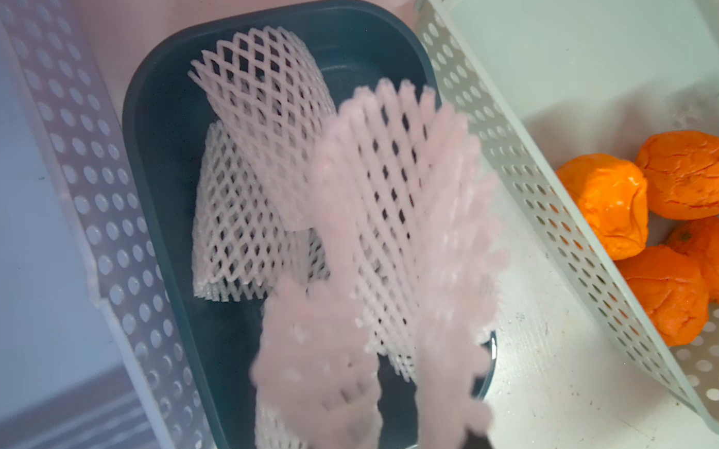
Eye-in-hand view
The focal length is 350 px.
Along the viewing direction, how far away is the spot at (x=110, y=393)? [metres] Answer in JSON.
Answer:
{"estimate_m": 0.259}
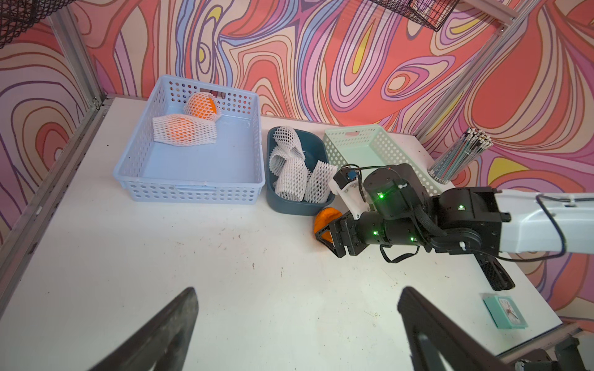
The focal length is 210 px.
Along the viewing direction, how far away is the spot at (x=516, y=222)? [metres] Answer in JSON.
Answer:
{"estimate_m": 0.243}
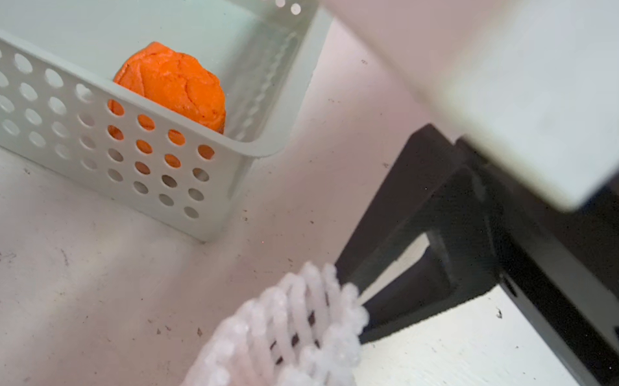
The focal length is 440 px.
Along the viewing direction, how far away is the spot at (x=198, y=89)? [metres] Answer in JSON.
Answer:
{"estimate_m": 0.226}
